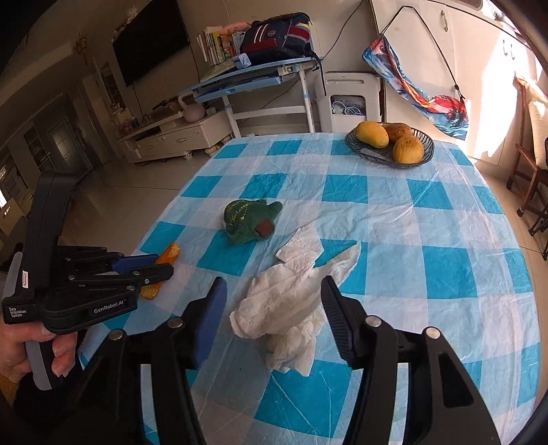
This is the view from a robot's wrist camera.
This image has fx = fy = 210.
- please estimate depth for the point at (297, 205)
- 241 millimeters
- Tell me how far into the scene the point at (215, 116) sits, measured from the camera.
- 1343 millimeters
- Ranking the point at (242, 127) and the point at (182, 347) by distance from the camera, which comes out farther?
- the point at (242, 127)
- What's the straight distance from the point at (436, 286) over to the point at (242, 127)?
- 1791 millimeters
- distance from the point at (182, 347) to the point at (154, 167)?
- 2202 millimeters
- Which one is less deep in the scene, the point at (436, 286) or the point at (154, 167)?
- the point at (436, 286)
